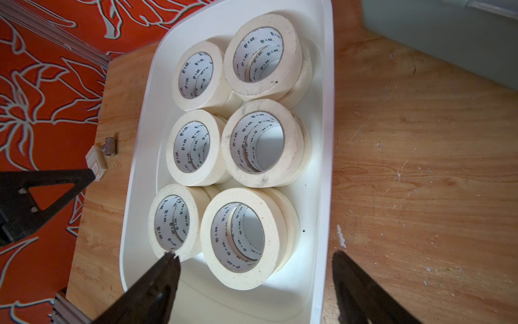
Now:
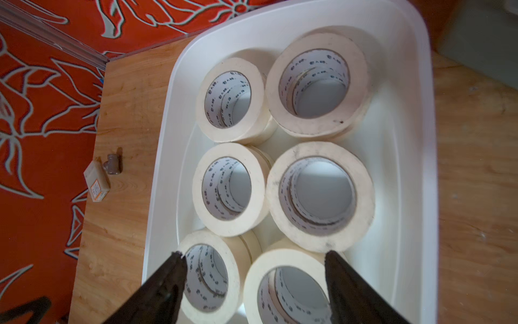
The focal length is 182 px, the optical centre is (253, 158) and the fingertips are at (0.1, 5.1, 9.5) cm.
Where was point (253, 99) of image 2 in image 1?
[214, 72]
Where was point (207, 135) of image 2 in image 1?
[180, 106]
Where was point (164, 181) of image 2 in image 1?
[145, 149]
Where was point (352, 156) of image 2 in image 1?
[283, 107]
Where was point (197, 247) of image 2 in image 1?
[169, 201]
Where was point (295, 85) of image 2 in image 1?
[252, 62]
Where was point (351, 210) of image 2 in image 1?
[282, 150]
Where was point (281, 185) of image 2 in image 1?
[233, 139]
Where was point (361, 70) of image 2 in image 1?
[291, 40]
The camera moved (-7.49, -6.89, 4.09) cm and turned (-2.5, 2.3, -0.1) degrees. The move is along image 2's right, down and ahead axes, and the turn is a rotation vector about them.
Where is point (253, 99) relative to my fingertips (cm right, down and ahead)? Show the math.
Match in image 1: (214, 72)
Lens distortion: small
Without the rotation = (214, 72) rotated by (2.5, -2.3, 0.1) degrees = (205, 61)
Disparity in x = 205 - 253 = -48 px
Pixels from centre = 205 - 253 = -48 px
Depth = (focal length * move right - pixels from centre * move ahead) / disparity = (182 * (-7.49) - (-48) * 4.09) / (-48) = (-1363.18 - (-196.32)) / (-48) = -1166.86 / (-48) = 24.3 cm
Right of the camera ≈ 0.0 cm
Down from the camera ≈ -7.2 cm
From the fingertips = (right, down, depth) - fingertips = (0.0, -7.2, 24.3) - (0.1, 5.1, 9.5) = (-0.1, -12.3, 14.8) cm
Between the fingers? no
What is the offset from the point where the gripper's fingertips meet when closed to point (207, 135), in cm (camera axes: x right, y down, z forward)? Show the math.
Match in image 1: (180, 106)
Lens distortion: small, but non-square pixels can throw off triangulation
Estimated depth ≈ 27.9 cm
Right of the camera ≈ -7.1 cm
Down from the camera ≈ -3.2 cm
From the fingertips = (right, down, depth) - fingertips = (-7.1, -3.2, 27.9) - (0.1, 5.1, 9.5) = (-7.2, -8.3, 18.4) cm
Between the fingers? no
